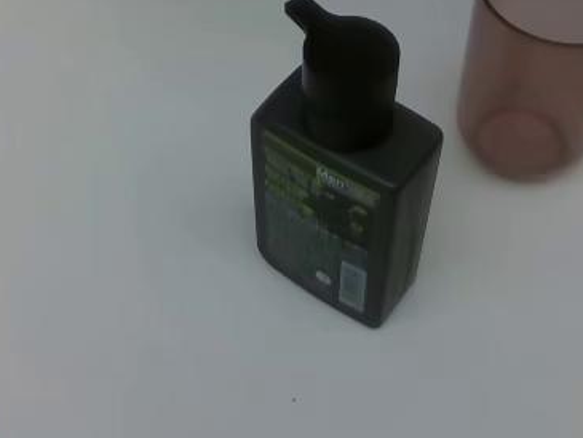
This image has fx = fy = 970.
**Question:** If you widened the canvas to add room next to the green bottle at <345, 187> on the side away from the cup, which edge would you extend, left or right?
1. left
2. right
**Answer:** 1

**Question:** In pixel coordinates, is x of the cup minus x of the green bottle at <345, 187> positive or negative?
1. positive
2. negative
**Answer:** 1

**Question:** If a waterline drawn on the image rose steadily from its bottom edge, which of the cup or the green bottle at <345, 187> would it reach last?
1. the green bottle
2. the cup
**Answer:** 2

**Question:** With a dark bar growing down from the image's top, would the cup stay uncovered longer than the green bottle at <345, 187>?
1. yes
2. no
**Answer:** 2

